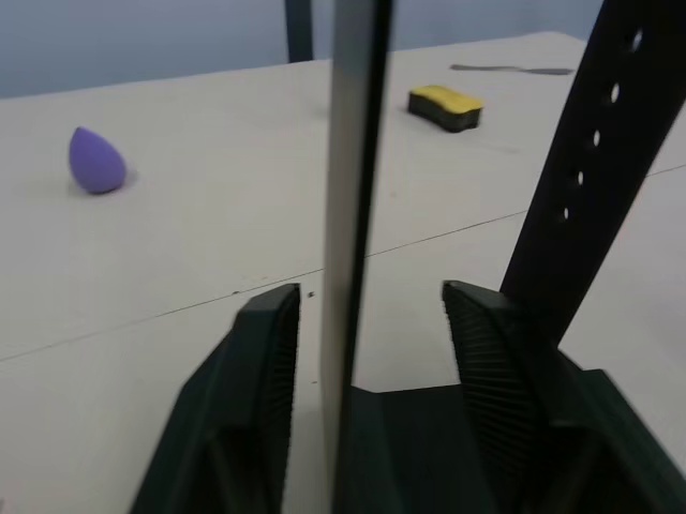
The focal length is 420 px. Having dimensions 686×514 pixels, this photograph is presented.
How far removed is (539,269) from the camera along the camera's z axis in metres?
0.087

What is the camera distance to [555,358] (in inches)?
2.60

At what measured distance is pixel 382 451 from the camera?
0.410ft

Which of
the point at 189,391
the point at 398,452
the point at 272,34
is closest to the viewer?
the point at 189,391

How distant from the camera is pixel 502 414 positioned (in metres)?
0.069

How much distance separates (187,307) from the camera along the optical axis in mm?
201

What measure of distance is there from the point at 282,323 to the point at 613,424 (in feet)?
0.175

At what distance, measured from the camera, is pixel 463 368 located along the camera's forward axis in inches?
3.54

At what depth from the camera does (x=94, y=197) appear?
0.930 ft

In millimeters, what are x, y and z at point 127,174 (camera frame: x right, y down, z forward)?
(-158, -61, 307)

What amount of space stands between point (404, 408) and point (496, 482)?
2.96 inches

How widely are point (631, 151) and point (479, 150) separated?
10.32 inches

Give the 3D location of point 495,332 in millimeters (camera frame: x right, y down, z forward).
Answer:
(27, 13, 74)

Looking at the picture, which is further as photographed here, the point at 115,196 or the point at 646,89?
the point at 115,196

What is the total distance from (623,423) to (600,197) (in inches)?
1.67

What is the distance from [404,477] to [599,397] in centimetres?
6.6

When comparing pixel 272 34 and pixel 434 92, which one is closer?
pixel 434 92

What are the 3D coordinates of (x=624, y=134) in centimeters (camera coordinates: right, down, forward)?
(5.2, -2.3, 7.7)

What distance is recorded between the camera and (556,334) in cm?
8.3

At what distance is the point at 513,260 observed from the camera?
0.094 m

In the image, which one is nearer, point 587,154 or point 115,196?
point 587,154

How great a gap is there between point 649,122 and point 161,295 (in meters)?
0.201

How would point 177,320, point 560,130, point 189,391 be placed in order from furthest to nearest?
point 177,320 → point 560,130 → point 189,391
